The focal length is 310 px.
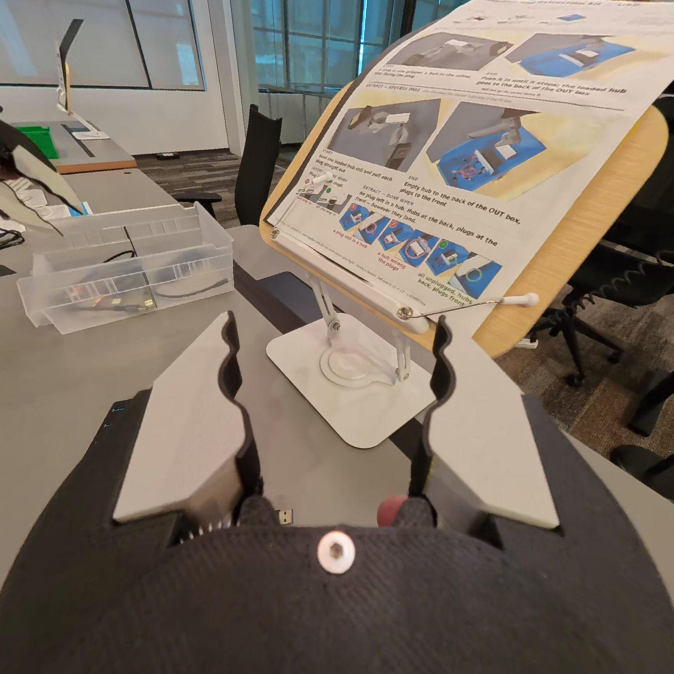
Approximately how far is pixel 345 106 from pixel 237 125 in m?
5.268

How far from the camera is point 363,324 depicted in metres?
0.526

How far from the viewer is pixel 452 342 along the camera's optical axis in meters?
0.109

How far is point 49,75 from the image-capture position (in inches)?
135.12

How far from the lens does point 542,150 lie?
0.245m

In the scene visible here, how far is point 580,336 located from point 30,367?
7.779 ft

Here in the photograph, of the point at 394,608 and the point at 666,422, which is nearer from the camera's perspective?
the point at 394,608

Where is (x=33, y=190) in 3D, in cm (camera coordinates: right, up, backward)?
(-117.7, 56.8, -119.0)

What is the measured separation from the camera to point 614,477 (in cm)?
34.0

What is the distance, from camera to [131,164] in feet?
5.198

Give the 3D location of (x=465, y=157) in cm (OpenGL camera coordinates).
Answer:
(11.5, 16.0, -27.6)

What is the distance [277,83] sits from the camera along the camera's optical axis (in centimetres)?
475.2

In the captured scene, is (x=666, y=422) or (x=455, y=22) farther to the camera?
(x=666, y=422)

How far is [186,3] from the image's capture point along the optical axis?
3.841 metres

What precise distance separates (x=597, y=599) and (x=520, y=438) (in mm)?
32

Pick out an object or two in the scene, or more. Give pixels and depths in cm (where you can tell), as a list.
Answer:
- USB plug (286, 514)
- instruction sheet (463, 168): 27.4 cm
- box (129, 270): 44.8 cm
- grey table (69, 372): 40.3 cm

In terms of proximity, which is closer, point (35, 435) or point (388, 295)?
point (388, 295)

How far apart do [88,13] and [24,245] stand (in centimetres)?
447.5
